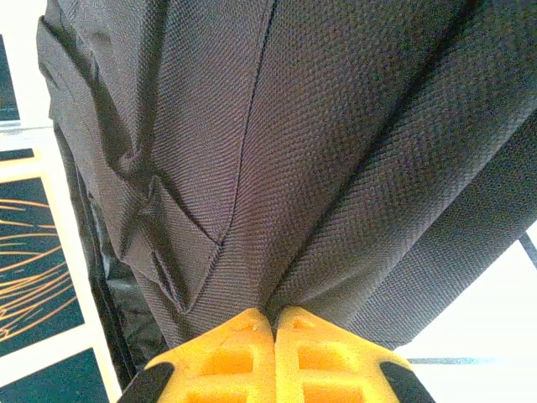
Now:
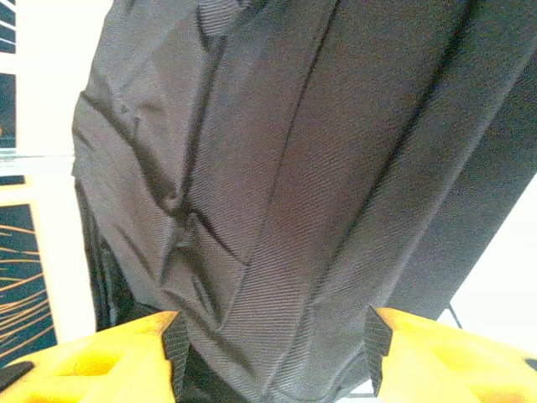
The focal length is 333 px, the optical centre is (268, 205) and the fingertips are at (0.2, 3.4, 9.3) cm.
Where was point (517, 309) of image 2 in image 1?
out of view
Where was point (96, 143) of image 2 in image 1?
[61, 79]
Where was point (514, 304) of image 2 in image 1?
out of view
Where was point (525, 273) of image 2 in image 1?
out of view
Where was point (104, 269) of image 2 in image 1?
[94, 219]
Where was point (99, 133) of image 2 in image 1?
[62, 67]
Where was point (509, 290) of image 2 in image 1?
out of view
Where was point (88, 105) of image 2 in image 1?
[48, 33]
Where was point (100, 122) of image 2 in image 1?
[59, 54]
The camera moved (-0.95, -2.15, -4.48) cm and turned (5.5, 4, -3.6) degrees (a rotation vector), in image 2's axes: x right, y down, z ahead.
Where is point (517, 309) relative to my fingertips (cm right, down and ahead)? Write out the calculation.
Same point in image 1: out of view, so can't triangulate
Estimated depth ≈ 15.2 cm
Right of the camera = (x − centre x) × depth / focal length = (517 − 268) × 15.2 / 333 = 11.4 cm
Down from the camera = (y − centre y) × depth / focal length = (309 − 205) × 15.2 / 333 = 4.7 cm
From the fingertips = (right, down, depth) − fingertips = (11.4, 4.7, 15.2) − (0.2, 3.4, 9.3) = (11.2, 1.3, 5.9) cm
Between the fingers? no
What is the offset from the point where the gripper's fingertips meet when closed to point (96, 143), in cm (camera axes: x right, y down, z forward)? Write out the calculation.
Same point in image 1: (61, 79)
Lens distortion: small
Corrected for the turn = (61, 79) rotated by (-5.5, -4, 3.6) degrees = (43, 96)
Shift in x = 43 − 96 = -53 px
Pixels from centre = 43 − 268 = -225 px
Depth = (focal length × move right − pixels from centre × move ahead) / shift = (333 × (-0.95) − (-225) × (-4.48)) / (-53) = (-316.35 − 1008) / (-53) = -1324.35 / (-53) = 25.0 cm
Right of the camera = (x − centre x) × depth / focal length = (96 − 268) × 25.0 / 333 = -12.9 cm
Down from the camera = (y − centre y) × depth / focal length = (143 − 205) × 25.0 / 333 = -4.7 cm
From the fingertips = (right, down, depth) − fingertips = (-12.9, -4.7, 25.0) − (0.2, 3.4, 9.3) = (-13.1, -8.1, 15.7) cm
Between the fingers? no
